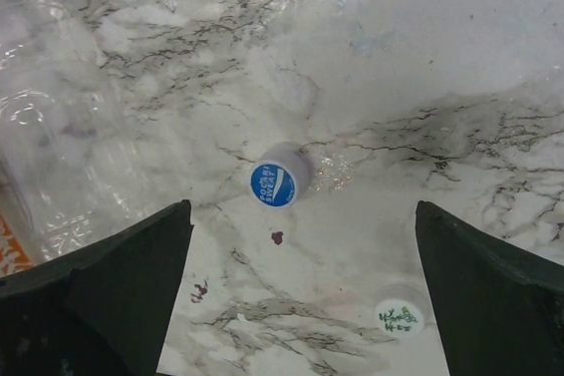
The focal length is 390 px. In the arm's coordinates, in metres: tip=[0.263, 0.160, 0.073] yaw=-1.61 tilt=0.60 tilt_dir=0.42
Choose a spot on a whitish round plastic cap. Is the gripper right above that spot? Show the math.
Whitish round plastic cap: at (279, 179)
Spot straight below the gripper: (340, 161)
Offset right in the picture ≈ -0.029 m
Offset up in the picture ≈ -0.007 m
Picture right, in the arm's axes = (cos(yaw), sin(yaw)) = (cos(-1.61), sin(-1.61)) = (-0.039, -0.999)
Picture up, in the arm's axes = (-sin(yaw), cos(yaw)) = (0.999, -0.039)
Move = offset right * picture right + offset up * picture up = -0.029 * (-0.039, -0.999) + (-0.007) * (0.999, -0.039) = (-0.006, 0.029) m
New position = tip + move = (0.263, 0.160) + (-0.006, 0.029) = (0.257, 0.189) m
Length of the move = sqrt((-0.006)^2 + 0.029^2) = 0.030 m
Lined up (within 0.02 m)? 0.030 >= 0.02, so no
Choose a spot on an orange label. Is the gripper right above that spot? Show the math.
Orange label: at (11, 258)
Spot straight below the gripper: (340, 161)
Offset right in the picture ≈ -0.249 m
Offset up in the picture ≈ -0.093 m
Picture right, in the arm's axes = (cos(yaw), sin(yaw)) = (cos(-1.61), sin(-1.61)) = (-0.039, -0.999)
Picture up, in the arm's axes = (-sin(yaw), cos(yaw)) = (0.999, -0.039)
Move = offset right * picture right + offset up * picture up = -0.249 * (-0.039, -0.999) + (-0.093) * (0.999, -0.039) = (-0.083, 0.252) m
New position = tip + move = (0.263, 0.160) + (-0.083, 0.252) = (0.180, 0.412) m
Length of the move = sqrt((-0.083)^2 + 0.252^2) = 0.265 m
Lined up (within 0.02 m)? 0.265 >= 0.02, so no
